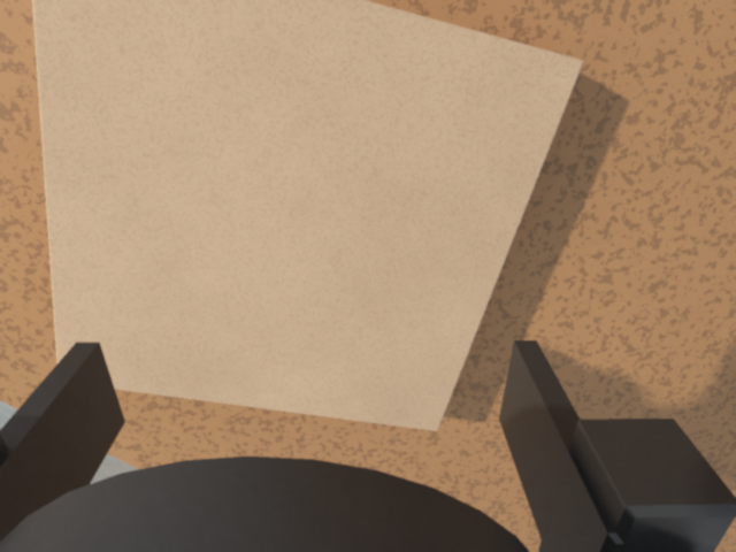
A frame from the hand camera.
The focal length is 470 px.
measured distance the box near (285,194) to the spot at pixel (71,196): 2.9in
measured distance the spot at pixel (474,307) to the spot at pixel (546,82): 3.4in
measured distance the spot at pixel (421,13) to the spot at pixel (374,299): 4.2in
